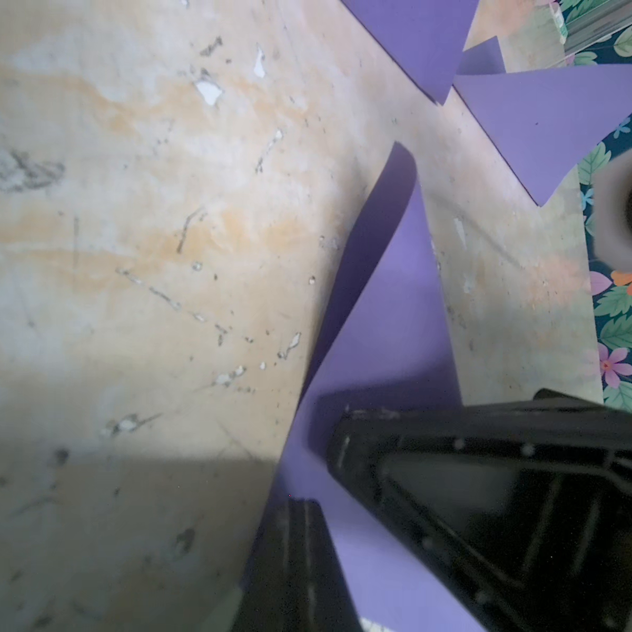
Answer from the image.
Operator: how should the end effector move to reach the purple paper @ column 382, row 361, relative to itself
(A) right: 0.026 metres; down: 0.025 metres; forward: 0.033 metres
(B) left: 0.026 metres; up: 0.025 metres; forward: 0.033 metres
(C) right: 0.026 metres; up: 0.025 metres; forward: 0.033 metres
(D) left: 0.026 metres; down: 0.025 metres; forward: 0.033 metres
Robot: (C) right: 0.026 metres; up: 0.025 metres; forward: 0.033 metres
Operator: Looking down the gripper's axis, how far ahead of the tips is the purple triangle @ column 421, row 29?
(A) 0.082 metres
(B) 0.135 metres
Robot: (B) 0.135 metres
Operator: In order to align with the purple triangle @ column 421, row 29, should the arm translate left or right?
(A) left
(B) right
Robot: (B) right
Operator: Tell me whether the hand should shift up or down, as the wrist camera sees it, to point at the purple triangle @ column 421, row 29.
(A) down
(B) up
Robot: (B) up
